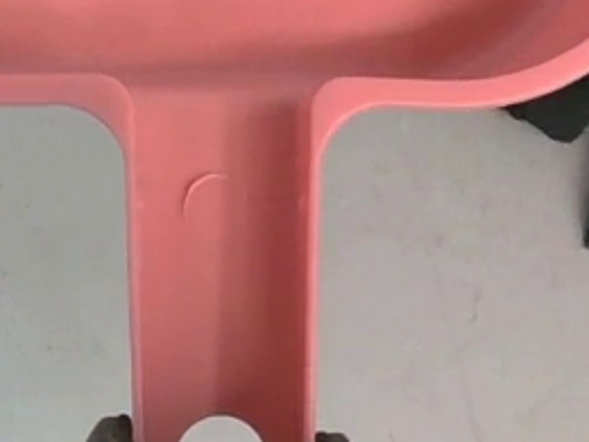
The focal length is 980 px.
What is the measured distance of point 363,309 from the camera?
0.409m

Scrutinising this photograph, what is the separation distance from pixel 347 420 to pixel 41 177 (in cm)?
16.4

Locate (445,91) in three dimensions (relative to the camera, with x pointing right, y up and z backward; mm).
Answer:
(19, 16, -130)

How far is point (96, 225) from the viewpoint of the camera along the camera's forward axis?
0.409m

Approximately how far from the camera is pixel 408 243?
0.417m

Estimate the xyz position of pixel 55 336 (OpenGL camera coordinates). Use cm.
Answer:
(-10.0, -4.8, -39.7)

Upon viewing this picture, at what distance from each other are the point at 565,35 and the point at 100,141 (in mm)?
300

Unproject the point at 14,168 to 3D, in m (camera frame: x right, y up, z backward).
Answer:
(-0.119, 0.021, -0.411)

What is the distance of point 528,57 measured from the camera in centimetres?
14.2

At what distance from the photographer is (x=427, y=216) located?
42.0 centimetres

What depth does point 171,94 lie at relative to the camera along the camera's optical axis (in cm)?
13.3

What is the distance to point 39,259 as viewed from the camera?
1.324 ft

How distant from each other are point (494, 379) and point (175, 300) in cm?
29.8

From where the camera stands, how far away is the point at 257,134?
13.3cm

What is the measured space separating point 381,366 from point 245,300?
28.0cm

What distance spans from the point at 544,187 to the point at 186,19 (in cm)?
29.5

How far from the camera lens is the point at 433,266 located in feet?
1.364
